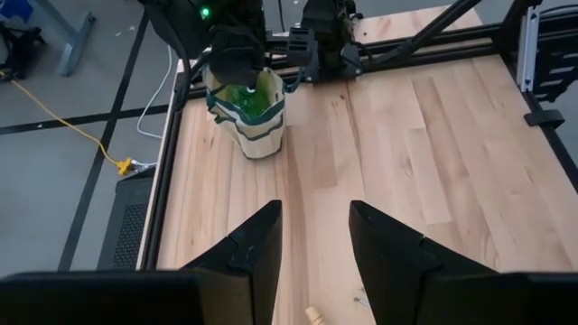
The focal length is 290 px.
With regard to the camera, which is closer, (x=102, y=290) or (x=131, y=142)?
(x=102, y=290)

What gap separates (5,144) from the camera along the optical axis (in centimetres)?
197.4

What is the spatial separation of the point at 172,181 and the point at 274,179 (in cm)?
21.9

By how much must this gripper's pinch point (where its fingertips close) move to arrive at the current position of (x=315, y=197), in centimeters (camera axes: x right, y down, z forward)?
(3.5, 4.0, 43.1)

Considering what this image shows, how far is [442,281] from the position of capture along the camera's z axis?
52 mm

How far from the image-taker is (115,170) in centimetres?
172.4

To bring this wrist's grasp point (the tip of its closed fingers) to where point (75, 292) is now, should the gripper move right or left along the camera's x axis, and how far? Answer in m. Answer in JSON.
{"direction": "left", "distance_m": 0.037}

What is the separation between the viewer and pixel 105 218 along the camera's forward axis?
1.576 metres

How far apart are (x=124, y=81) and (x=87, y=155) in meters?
0.619

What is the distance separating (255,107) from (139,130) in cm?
161.5

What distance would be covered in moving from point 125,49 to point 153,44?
23.3 centimetres

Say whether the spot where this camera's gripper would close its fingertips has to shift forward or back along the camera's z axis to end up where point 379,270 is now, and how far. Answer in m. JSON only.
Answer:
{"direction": "back", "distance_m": 0.030}

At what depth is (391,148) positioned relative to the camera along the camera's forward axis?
0.562m

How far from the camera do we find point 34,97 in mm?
2161

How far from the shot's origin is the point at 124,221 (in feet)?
2.524

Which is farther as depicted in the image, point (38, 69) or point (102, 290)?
point (38, 69)

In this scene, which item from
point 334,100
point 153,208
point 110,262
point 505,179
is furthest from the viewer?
point 110,262

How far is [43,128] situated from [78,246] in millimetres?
1011

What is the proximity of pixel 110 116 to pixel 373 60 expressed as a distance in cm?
191.6

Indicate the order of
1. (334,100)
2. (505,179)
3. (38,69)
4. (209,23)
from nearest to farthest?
(209,23) < (505,179) < (334,100) < (38,69)

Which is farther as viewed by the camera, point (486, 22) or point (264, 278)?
point (486, 22)

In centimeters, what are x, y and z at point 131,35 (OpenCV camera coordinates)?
(-130.5, -105.7, 236.3)

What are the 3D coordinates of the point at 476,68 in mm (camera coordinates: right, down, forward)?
(395, -207, 619)

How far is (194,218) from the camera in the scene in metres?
0.561

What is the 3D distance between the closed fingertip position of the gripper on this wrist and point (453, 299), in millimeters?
63

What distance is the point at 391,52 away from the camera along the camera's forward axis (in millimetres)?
632

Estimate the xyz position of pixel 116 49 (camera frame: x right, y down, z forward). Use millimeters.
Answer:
(-1396, -924, 2305)
